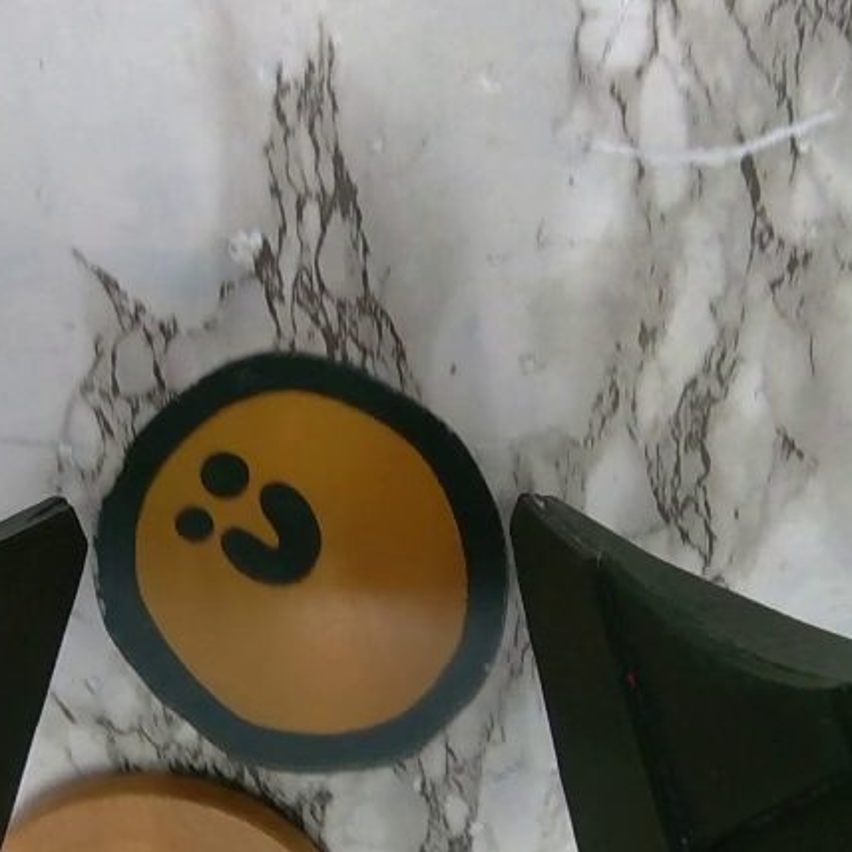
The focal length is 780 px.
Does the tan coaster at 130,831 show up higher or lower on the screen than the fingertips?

lower

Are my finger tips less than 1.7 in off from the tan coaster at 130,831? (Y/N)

N

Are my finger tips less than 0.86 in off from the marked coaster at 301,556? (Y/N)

Y

